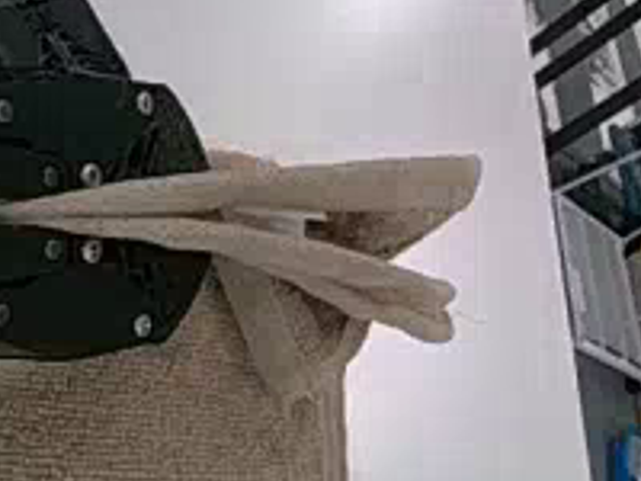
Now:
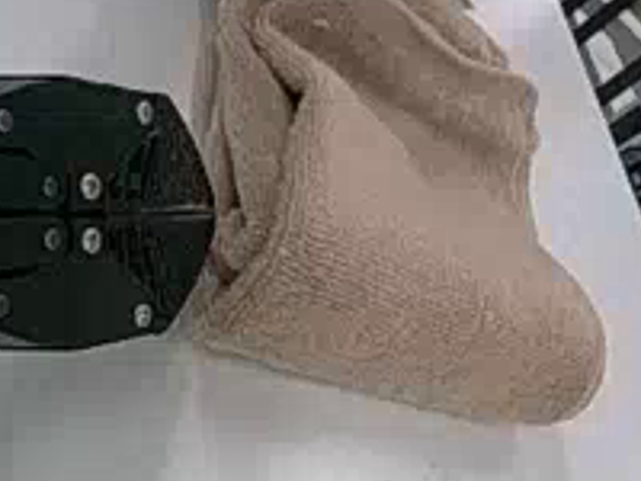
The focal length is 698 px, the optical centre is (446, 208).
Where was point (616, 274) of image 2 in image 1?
[490, 384]
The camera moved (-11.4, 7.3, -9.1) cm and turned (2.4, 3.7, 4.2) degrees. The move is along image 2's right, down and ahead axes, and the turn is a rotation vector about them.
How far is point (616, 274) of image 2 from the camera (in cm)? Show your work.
Same point in image 1: (490, 384)
Lens distortion: small
Corrected for the turn = (490, 384) rotated by (-2.4, -3.7, -4.2) degrees = (459, 413)
Parallax in x = 459 - 616 = -157 px
Pixels from centre = 459 - 446 = 13 px
Depth = (focal length × move right - pixels from centre × move ahead) / parallax = (698 × (-11.4) - 13 × (-9.1)) / (-157) = (-7957.2 - (-118.3)) / (-157) = -7838.9 / (-157) = 49.9 cm
